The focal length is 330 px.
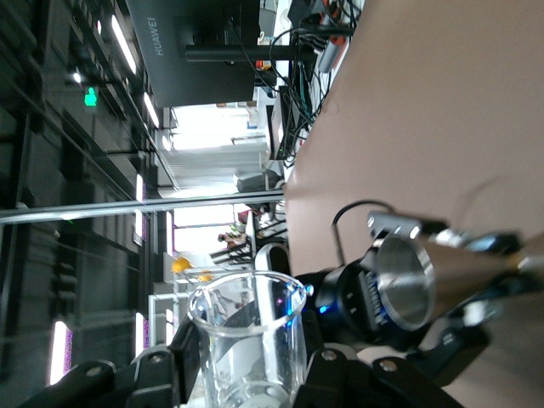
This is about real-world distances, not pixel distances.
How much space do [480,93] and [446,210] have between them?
12.6 centimetres

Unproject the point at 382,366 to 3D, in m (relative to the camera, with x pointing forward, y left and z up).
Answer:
(0.106, -0.035, -0.053)

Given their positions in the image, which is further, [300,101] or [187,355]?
[300,101]

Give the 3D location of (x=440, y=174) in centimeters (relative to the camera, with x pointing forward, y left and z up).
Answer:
(37.1, -18.9, 3.5)

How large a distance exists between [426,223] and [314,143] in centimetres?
68.5

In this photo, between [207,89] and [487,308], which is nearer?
[487,308]

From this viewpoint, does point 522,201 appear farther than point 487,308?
Yes

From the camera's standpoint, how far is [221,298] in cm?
16.3

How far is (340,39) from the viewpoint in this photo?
62.4cm

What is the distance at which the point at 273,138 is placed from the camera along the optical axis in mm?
1335

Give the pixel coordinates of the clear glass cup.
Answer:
(251, 344)

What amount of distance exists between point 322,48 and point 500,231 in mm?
543

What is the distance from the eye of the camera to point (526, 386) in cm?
27.8

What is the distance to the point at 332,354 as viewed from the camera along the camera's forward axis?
11.5cm

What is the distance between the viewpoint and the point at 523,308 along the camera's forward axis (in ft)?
0.903

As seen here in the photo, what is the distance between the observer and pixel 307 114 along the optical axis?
2.945ft

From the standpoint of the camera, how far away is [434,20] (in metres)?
0.361

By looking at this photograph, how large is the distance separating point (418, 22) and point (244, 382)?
43.1cm
